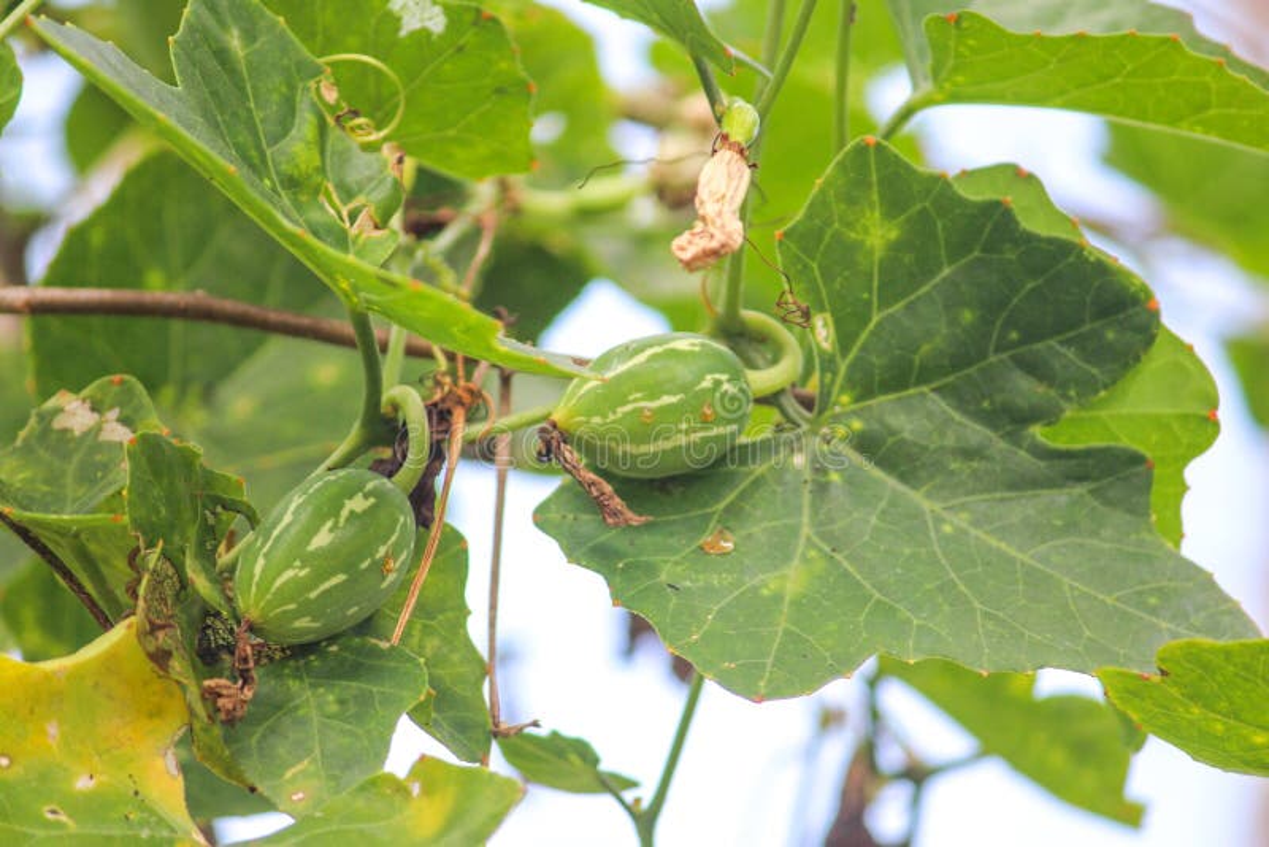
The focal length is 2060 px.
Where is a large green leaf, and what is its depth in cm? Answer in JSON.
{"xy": [919, 465], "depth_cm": 40.3}
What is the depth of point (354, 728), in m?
0.361
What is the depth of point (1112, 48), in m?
0.408
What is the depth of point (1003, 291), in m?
0.397
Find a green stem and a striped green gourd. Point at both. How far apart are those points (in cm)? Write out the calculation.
Green stem: at (370, 397), depth ~ 38.4 cm
Striped green gourd: at (657, 406), depth ~ 37.9 cm
Offset in the image plane ~ 5.4 cm
Depth offset = 38.4 - 37.9 = 0.5 cm
Distance = sqrt(offset in the image plane**2 + depth offset**2) = sqrt(5.4**2 + 0.5**2) = 5.4 cm
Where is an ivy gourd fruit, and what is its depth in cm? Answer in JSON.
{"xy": [324, 557], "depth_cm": 35.9}
